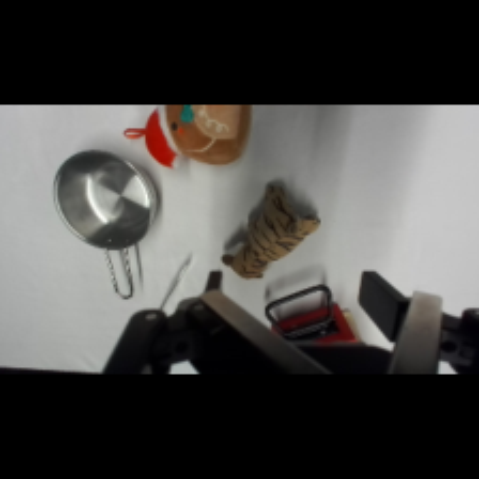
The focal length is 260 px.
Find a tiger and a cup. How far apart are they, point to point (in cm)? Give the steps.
Tiger: at (272, 229), depth ≈ 34.1 cm
Cup: at (105, 199), depth ≈ 39.0 cm
Difference in the image plane ≈ 25.0 cm
Depth difference = 39.0 - 34.1 = 4.9 cm
Total distance = √(difference in the image plane² + depth difference²) = √(25.0² + 4.9²) = 25.5 cm
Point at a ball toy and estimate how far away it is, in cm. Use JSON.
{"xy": [208, 131], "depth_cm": 30.5}
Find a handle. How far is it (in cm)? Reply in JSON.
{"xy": [304, 313], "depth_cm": 45.0}
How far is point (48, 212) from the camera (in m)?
0.405
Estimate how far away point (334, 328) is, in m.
0.413
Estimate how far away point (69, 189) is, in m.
0.359
